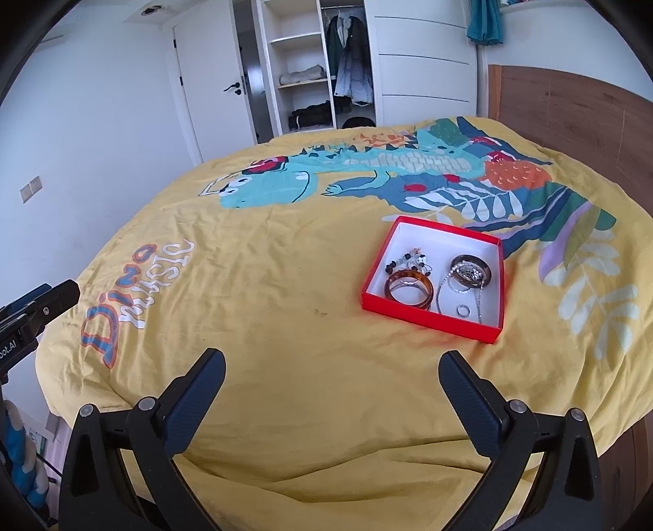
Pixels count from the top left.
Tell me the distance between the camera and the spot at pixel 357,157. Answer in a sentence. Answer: The distance between the lens and the spot at pixel 357,157 is 33.2 in.
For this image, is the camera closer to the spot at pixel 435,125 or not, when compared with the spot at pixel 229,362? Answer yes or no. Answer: No.
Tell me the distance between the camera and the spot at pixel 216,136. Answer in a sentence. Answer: The picture puts the spot at pixel 216,136 at a depth of 73.3 in.
